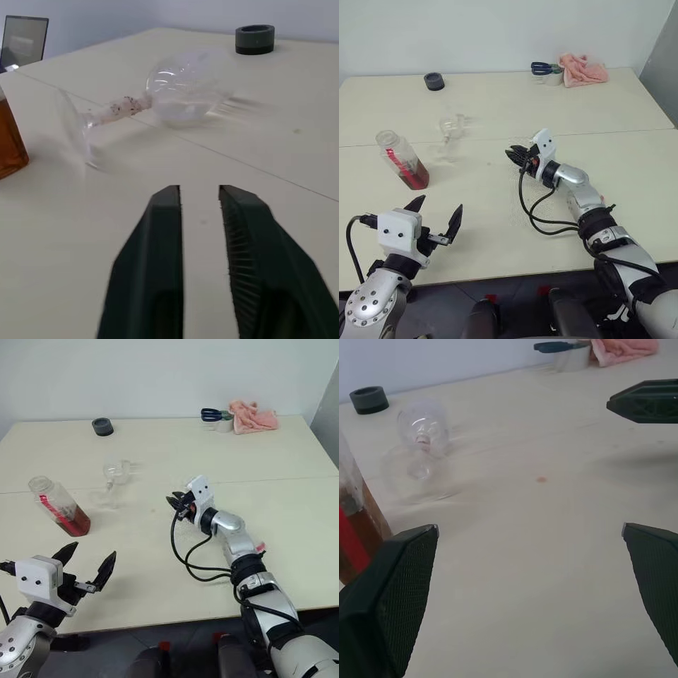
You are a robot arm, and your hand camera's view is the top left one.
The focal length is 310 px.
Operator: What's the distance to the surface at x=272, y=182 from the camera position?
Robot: 22.5 cm
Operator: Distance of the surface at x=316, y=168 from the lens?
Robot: 23.2 cm
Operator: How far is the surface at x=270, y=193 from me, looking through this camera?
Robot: 21.5 cm
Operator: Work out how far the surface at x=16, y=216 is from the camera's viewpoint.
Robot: 23.3 cm
